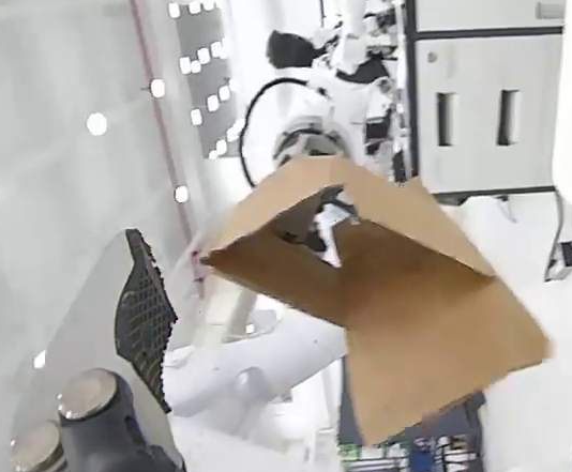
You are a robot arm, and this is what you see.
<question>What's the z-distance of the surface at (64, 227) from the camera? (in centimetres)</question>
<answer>543.6 centimetres</answer>
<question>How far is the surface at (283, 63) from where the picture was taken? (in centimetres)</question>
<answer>221.7 centimetres</answer>
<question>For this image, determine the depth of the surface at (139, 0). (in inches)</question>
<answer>255.7 inches</answer>
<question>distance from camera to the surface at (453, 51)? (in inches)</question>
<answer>35.3 inches</answer>
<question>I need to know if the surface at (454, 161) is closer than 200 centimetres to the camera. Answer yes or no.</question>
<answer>Yes</answer>
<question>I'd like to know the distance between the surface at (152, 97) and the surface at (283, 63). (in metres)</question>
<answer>4.833 metres</answer>
